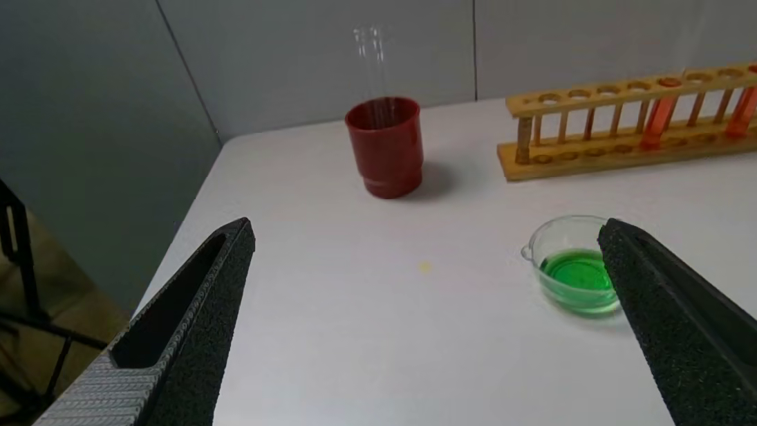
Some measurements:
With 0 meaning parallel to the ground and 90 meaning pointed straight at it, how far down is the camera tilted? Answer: Roughly 38°.
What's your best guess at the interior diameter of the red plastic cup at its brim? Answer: Roughly 77 millimeters.
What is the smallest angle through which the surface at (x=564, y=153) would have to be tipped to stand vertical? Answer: Roughly 85°.
